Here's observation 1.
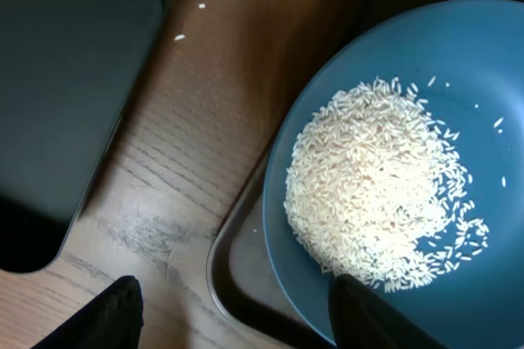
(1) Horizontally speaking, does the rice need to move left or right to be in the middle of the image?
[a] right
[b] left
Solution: b
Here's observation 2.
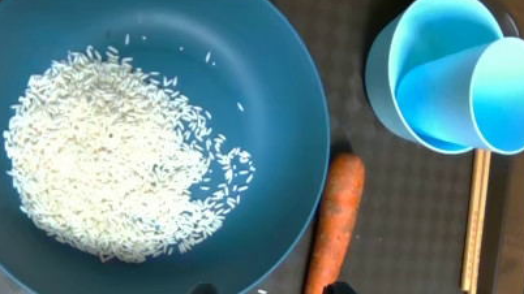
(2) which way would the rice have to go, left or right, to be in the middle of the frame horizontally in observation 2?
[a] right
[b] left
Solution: a
